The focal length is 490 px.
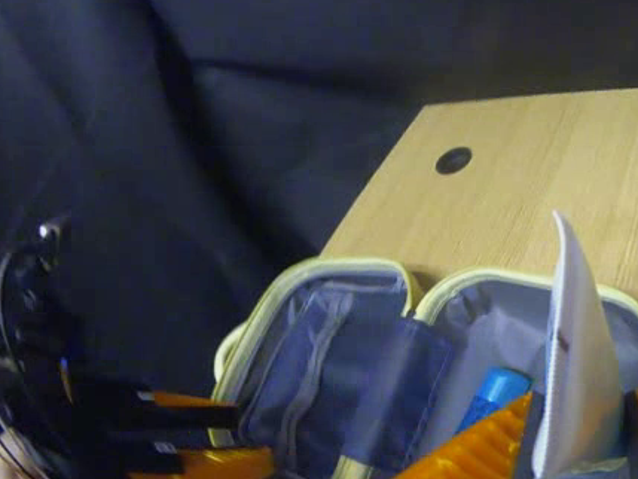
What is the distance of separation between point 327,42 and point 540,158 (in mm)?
404

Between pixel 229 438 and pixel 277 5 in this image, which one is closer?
pixel 229 438

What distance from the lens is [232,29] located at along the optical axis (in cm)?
81.6

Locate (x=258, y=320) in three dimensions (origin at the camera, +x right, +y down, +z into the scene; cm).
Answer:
(-7.6, 10.1, 54.4)

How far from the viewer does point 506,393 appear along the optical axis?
332 mm

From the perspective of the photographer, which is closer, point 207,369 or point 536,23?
point 536,23

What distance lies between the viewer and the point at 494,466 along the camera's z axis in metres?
0.101

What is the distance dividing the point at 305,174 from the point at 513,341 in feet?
2.335

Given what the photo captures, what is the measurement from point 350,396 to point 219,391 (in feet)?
0.523

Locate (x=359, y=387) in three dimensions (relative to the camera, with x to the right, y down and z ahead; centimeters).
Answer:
(2.6, 15.1, 42.6)

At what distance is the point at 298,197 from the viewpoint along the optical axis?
3.376 feet

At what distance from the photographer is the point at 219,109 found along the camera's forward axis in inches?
40.13

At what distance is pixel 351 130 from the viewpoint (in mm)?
932

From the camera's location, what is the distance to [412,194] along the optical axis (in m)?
0.664

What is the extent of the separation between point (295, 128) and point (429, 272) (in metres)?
0.579

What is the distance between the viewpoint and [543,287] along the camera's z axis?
335mm

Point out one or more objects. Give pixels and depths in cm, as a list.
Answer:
- white tube (576, 357): 10.6 cm

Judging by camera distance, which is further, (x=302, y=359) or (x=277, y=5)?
(x=277, y=5)
